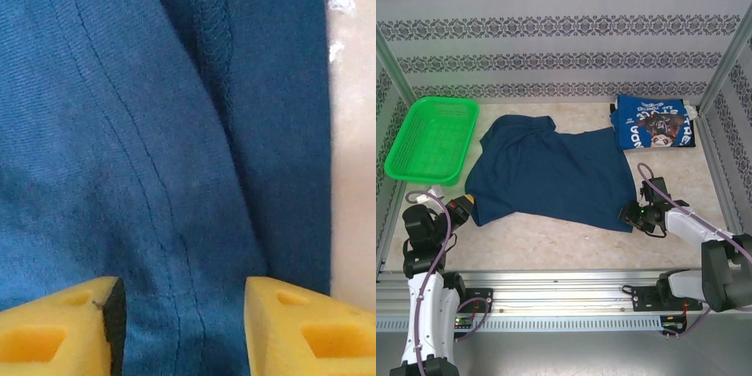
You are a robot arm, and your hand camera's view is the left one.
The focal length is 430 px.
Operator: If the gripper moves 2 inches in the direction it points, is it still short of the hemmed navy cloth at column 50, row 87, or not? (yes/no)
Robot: No.
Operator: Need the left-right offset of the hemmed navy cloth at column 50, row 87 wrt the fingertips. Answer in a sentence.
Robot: The horizontal offset in the image from the tool tip to the hemmed navy cloth at column 50, row 87 is 1.3 inches left.
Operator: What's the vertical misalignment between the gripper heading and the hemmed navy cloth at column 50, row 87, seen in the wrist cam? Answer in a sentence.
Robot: In the wrist camera image, the vertical offset of the hemmed navy cloth at column 50, row 87 from the gripper's pointing line is 1.5 inches up.
